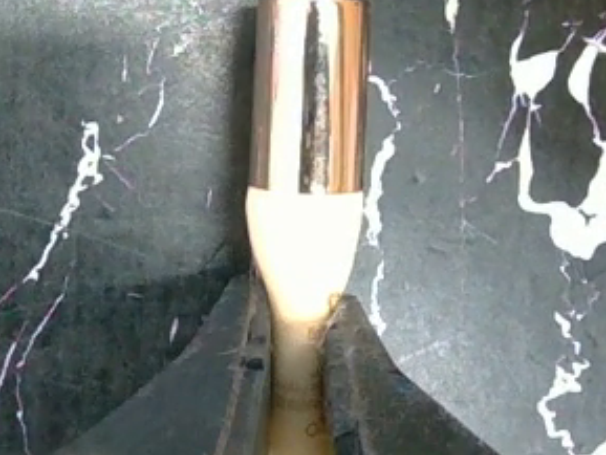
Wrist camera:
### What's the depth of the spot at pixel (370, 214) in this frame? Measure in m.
It's about 0.159 meters away.

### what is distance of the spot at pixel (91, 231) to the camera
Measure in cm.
14.8 centimeters from the camera.

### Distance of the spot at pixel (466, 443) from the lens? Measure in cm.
Roughly 8.6 centimeters.

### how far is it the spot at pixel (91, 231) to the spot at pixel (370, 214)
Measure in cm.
I get 4.8 centimeters.

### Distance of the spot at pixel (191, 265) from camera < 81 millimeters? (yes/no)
no

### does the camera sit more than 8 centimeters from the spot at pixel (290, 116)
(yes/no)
yes

